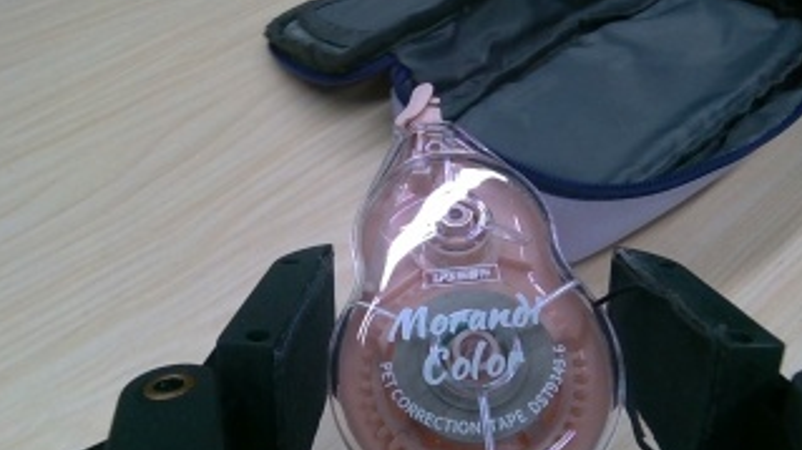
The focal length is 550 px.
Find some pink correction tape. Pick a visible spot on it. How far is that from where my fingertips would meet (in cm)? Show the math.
Where the fingertips would meet: at (474, 298), depth ~ 11.4 cm
Pink correction tape: at (476, 383), depth ~ 7.8 cm
Ahead = object depth - fingertip depth = 7.8 - 11.4 = -3.6 cm
Right of the fingertips ~ -0.3 cm
Down from the fingertips ~ 1.0 cm
Total distance = sqrt(ahead**2 + right**2 + down**2) = sqrt((-3.6)**2 + (-0.3)**2 + 1.0**2) = 3.7 cm
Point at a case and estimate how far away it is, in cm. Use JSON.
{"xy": [622, 69], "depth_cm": 26.3}
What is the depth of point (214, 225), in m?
0.231
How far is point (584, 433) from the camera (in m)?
0.082
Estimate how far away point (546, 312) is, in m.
0.083
